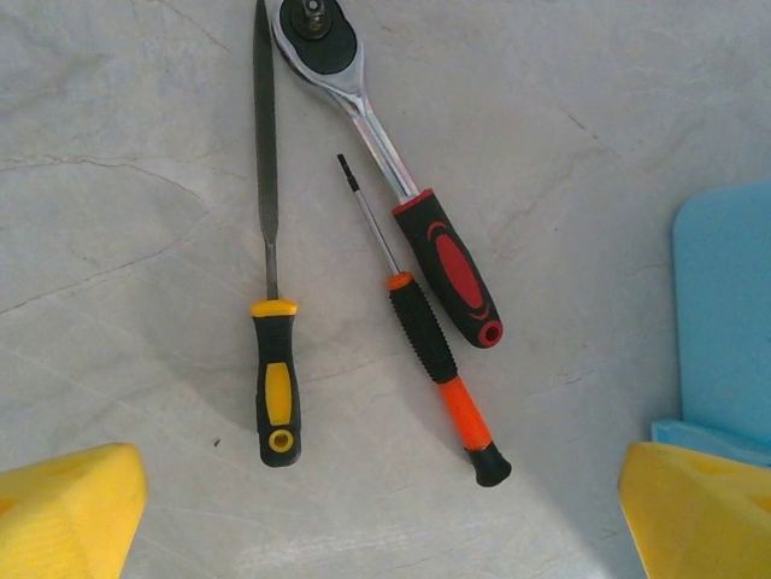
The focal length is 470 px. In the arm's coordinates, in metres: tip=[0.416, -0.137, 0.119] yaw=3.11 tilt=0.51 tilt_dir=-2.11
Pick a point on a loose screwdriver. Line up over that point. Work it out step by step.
Loose screwdriver: pixel (436, 368)
Going straight down, the gripper lands at: (317, 377)
Offset right in the picture ≈ 0.045 m
Offset up in the picture ≈ 0.003 m
Picture right, in the arm's axes = (cos(yaw), sin(yaw)) = (cos(3.11), sin(3.11)) = (-1.000, 0.032)
Picture up, in the arm's axes = (-sin(yaw), cos(yaw)) = (-0.032, -1.000)
Move = offset right × picture right + offset up × picture up = 0.045 × (-1.000, 0.032) + 0.003 × (-0.032, -1.000) = (-0.045, -0.002) m
Target = tip + move = (0.416, -0.137) + (-0.045, -0.002) = (0.371, -0.139) m
Length of the move = √((-0.045)² + (-0.002)²) = 0.045 m
Lined up already (within 0.02 m)? 0.045 ≥ 0.02, so no
